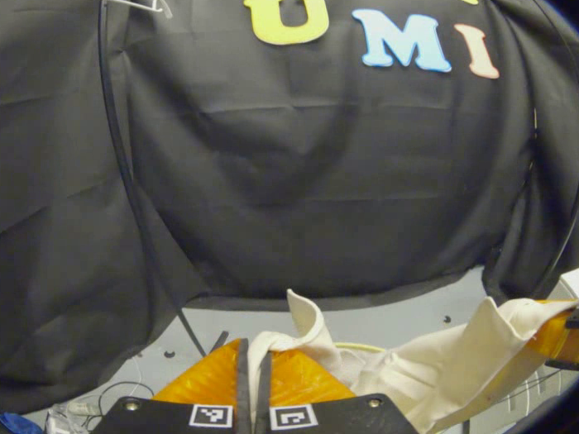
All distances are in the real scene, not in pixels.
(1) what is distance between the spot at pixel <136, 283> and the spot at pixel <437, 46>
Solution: approximately 168.9 cm
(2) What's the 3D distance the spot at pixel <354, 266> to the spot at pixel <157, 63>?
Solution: approximately 124.7 cm
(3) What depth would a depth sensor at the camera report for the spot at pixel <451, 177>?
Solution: approximately 94.5 cm
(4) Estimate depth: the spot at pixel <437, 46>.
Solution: approximately 74.9 cm
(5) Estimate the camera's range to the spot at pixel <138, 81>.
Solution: approximately 77.5 cm
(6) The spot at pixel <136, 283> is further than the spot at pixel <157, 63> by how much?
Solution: approximately 15.7 cm
